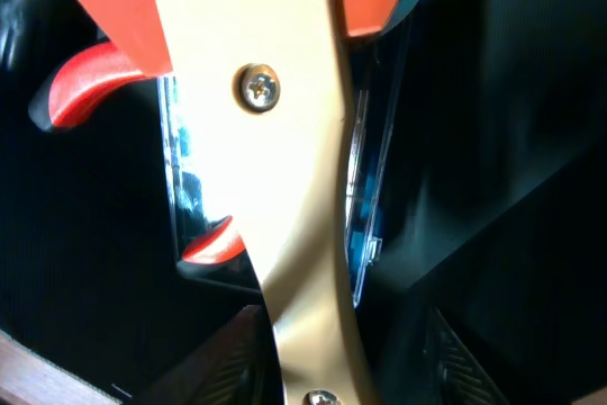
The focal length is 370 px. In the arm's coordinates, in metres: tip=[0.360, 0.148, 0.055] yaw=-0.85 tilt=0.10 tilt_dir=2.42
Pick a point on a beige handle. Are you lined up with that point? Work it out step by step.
Beige handle: pixel (227, 34)
Going straight down, the gripper lands at: (344, 334)
Gap right in the image ≈ -0.019 m
Gap up in the image ≈ 0.070 m
Image right, in the arm's axes = (cos(yaw), sin(yaw)) = (cos(-0.85), sin(-0.85)) = (0.660, -0.751)
Image up, in the arm's axes = (-sin(yaw), cos(yaw)) = (0.751, 0.660)
Move = gap right · image right + gap up · image up = -0.019 · (0.660, -0.751) + 0.070 · (0.751, 0.660) = (0.040, 0.060) m
Target = tip + move = (0.360, 0.148) + (0.040, 0.060) = (0.400, 0.208) m
Length of the move = √(0.040² + 0.060²) = 0.072 m
Lined up (within 0.02 m)? 0.072 ≥ 0.02, so no
